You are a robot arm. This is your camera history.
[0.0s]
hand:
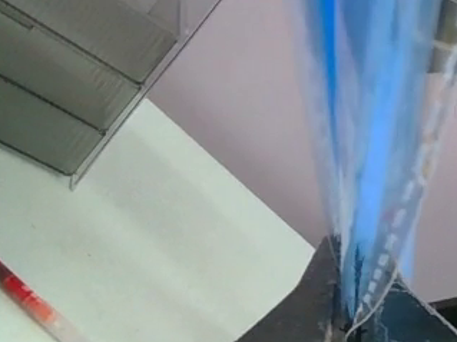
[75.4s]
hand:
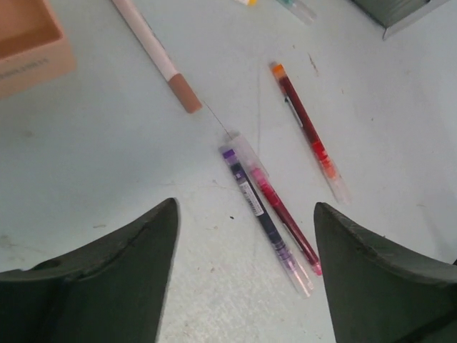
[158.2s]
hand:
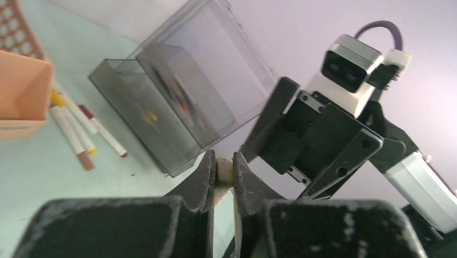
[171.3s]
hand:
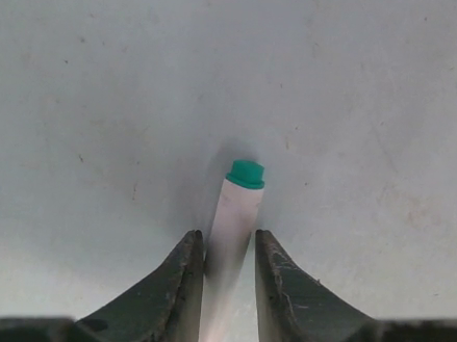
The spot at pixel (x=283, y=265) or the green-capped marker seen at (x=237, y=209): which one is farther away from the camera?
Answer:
The green-capped marker seen at (x=237, y=209)
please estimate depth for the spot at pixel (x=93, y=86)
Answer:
About 14.0 cm
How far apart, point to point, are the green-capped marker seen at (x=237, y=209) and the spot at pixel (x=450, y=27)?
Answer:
About 8.9 cm
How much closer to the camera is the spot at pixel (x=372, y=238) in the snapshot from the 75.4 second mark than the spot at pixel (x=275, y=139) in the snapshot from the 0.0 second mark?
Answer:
68.8 cm
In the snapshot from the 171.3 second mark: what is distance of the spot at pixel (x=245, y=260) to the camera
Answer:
About 15.3 cm
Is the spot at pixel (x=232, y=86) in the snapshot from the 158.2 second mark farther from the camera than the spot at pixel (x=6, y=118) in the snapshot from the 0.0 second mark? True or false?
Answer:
True
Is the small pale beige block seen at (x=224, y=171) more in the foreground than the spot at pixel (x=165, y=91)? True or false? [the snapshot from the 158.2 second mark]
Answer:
True
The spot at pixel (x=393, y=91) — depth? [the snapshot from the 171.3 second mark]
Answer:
About 14.5 cm
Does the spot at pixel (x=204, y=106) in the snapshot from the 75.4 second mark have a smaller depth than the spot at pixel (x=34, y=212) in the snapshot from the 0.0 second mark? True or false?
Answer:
True
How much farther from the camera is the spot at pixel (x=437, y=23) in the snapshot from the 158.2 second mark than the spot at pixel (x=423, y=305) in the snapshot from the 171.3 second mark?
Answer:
47.5 cm
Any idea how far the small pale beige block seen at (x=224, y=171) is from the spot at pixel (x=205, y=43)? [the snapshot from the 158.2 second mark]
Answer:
About 57.5 cm
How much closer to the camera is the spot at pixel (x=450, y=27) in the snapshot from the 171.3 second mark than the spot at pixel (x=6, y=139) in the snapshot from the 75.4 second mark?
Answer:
6.6 cm
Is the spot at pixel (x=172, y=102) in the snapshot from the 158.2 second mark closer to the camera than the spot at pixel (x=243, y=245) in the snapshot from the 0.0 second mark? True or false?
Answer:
True
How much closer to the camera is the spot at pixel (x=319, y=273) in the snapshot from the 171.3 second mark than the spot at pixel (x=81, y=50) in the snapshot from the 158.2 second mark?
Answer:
37.0 cm
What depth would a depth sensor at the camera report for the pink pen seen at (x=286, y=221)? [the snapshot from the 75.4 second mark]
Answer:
About 25.8 cm
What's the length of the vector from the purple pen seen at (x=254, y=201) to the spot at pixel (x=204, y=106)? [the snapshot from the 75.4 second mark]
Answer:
About 8.8 cm
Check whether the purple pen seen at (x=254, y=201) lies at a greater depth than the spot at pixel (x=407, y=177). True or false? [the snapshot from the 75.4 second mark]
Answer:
False
